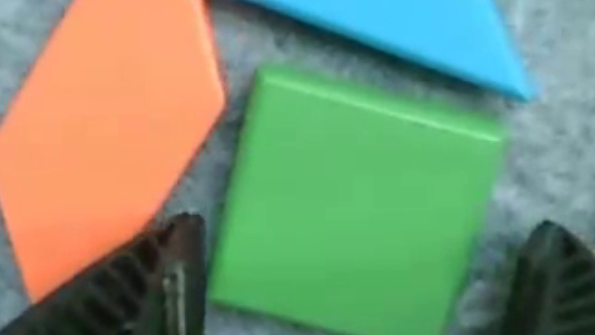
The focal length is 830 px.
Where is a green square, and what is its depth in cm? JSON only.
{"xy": [361, 184], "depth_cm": 11.5}
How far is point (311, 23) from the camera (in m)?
0.112
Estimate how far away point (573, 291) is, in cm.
10.1
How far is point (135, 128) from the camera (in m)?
0.116
